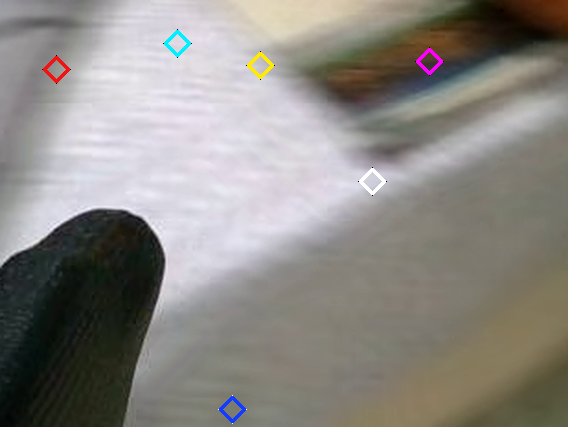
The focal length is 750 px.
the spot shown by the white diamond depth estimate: 45.9 cm
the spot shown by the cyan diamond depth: 56.7 cm
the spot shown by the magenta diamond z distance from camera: 51.0 cm
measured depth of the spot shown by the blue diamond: 46.8 cm
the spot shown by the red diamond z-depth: 54.7 cm
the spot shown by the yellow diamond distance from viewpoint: 53.2 cm
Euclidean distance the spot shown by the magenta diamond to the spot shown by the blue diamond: 26.8 cm
